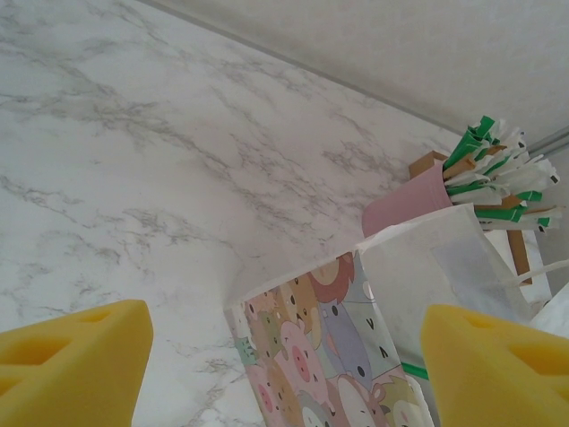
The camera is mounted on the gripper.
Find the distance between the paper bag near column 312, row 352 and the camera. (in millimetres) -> About 243 millimetres from the camera.
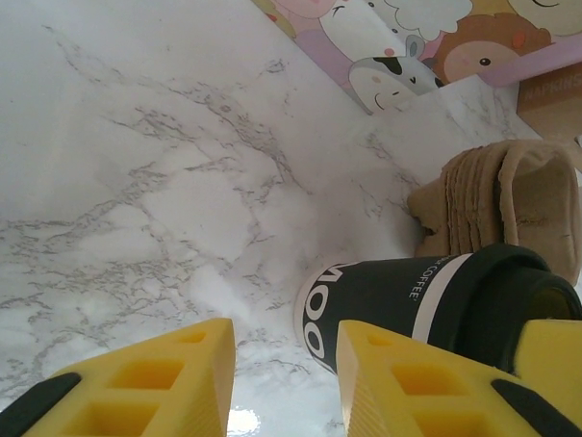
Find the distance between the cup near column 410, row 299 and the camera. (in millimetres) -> About 148 millimetres from the camera.
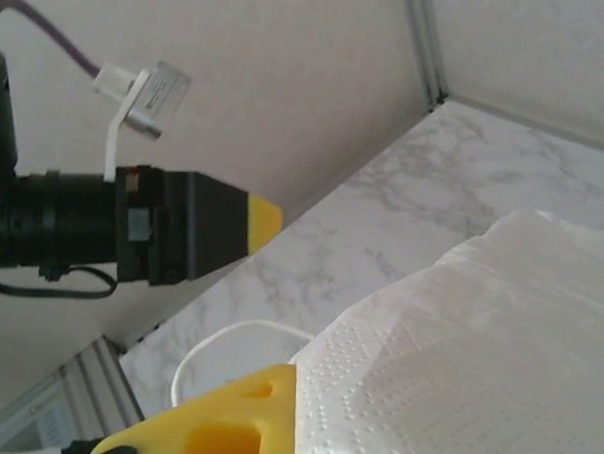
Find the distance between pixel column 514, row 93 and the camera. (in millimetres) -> About 819 millimetres from the camera.
